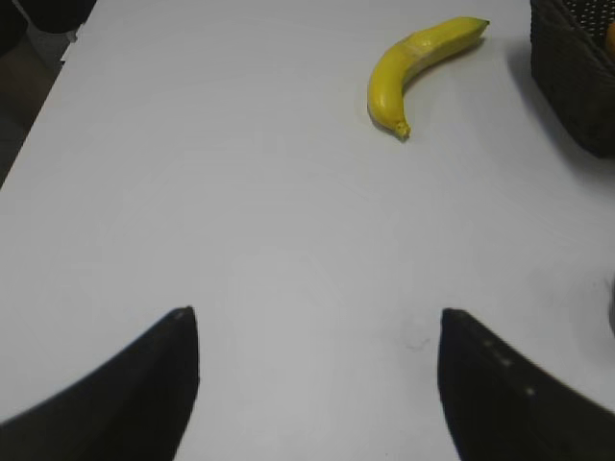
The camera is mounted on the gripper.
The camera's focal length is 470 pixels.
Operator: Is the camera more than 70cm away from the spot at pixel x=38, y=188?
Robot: No
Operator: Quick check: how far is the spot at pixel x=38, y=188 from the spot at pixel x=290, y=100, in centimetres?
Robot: Approx. 25.6cm
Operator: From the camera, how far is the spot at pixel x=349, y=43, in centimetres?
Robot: Approx. 53.5cm
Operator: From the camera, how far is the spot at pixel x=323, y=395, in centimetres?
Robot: Approx. 31.8cm
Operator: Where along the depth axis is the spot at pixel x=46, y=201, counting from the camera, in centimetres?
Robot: Approx. 43.7cm
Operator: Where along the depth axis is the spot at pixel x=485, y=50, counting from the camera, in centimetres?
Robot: Approx. 51.1cm
